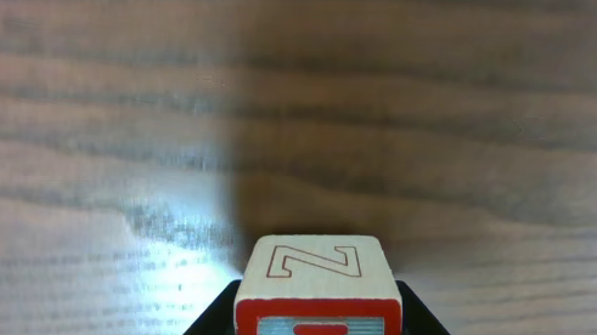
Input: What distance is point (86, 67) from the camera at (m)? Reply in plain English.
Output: Point (86, 67) is at a depth of 0.094 metres.
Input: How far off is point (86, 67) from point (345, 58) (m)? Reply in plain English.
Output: The real-world distance between point (345, 58) and point (86, 67) is approximately 0.061 metres.
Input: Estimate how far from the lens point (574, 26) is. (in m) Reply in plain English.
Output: The z-distance from the camera to point (574, 26) is 0.087 metres.
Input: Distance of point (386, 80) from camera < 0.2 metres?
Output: yes
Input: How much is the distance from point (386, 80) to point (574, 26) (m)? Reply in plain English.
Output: The segment joining point (386, 80) and point (574, 26) has a length of 0.045 metres.
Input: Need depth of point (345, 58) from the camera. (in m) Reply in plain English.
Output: The image puts point (345, 58) at a depth of 0.091 metres.
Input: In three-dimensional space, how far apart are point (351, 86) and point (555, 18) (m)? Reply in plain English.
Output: The real-world distance between point (351, 86) and point (555, 18) is approximately 0.049 metres.
